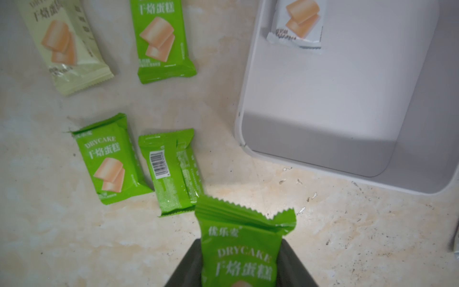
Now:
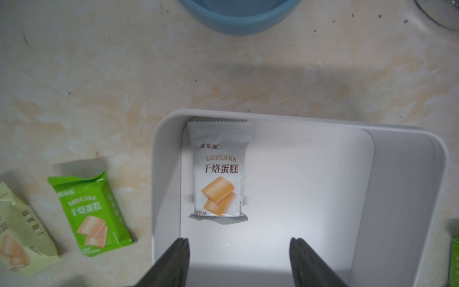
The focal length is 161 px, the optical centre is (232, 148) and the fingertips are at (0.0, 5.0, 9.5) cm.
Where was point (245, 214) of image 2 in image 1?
[321, 45]
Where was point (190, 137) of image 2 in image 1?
out of view
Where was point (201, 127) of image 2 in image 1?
out of view
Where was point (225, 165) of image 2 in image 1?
out of view
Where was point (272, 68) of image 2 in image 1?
out of view
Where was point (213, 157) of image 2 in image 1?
out of view
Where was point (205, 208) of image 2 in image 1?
[287, 26]
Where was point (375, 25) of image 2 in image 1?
out of view
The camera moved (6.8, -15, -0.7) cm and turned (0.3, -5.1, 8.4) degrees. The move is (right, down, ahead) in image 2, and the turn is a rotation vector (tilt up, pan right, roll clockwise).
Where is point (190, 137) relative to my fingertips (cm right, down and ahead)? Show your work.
In image 1: out of view, so can't triangulate
Depth ≈ 14.0 cm
Right of the camera = (x - centre x) × depth / focal length = (190 - 232) × 14.0 / 161 = -3.7 cm
Down from the camera = (y - centre y) × depth / focal length = (137 - 148) × 14.0 / 161 = -1.0 cm
From the fingertips = (right, down, depth) - fingertips = (-3.7, -1.0, 14.0) - (0.0, 5.0, 9.5) = (-3.7, -6.0, 4.5) cm
Between the fingers? no
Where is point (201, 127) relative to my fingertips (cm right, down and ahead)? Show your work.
In image 1: out of view, so can't triangulate
Depth ≈ 13.9 cm
Right of the camera = (x - centre x) × depth / focal length = (201 - 232) × 13.9 / 161 = -2.7 cm
Down from the camera = (y - centre y) × depth / focal length = (127 - 148) × 13.9 / 161 = -1.8 cm
From the fingertips = (right, down, depth) - fingertips = (-2.7, -1.8, 13.9) - (0.0, 5.0, 9.5) = (-2.7, -6.8, 4.4) cm
Between the fingers? no
